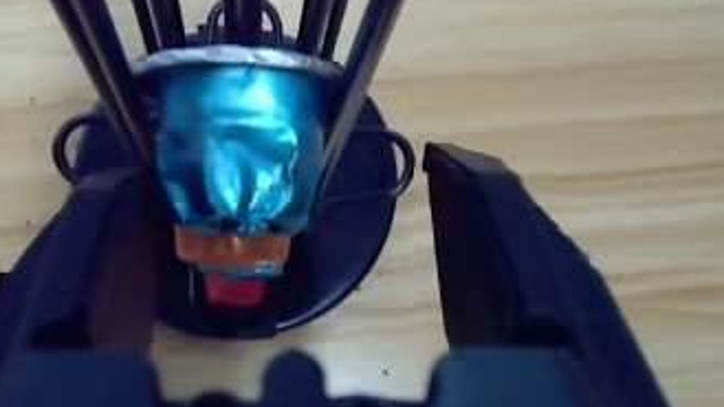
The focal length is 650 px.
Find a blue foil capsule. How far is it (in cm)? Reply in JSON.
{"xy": [240, 152], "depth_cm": 10.0}
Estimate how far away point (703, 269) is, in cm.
23.7
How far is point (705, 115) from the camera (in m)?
0.252
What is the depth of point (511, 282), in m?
0.087
